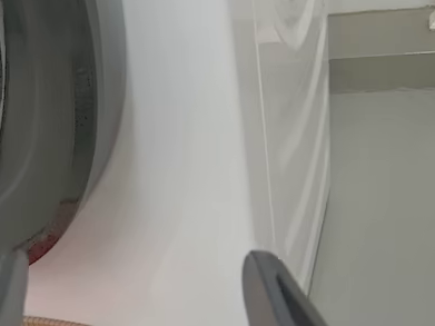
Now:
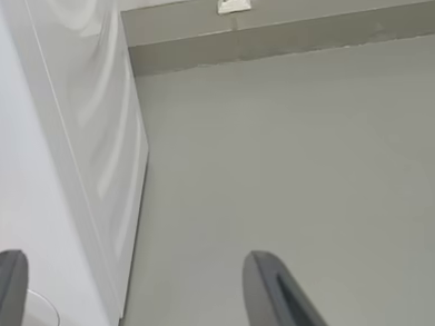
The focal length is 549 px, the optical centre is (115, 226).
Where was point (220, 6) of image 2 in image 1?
[434, 20]
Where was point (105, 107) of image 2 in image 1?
[302, 140]
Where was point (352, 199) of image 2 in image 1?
out of view
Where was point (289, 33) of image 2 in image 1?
out of view
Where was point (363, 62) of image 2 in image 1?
out of view
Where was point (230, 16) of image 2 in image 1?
out of view
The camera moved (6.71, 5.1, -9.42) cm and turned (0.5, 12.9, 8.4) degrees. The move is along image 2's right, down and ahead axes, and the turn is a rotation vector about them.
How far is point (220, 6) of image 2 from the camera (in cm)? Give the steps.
In image 1: (434, 20)
Lens distortion: too large to triangulate
Estimated depth ≈ 135.2 cm
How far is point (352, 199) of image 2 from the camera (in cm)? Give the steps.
In image 1: out of view, so can't triangulate
Estimated depth ≈ 84.4 cm
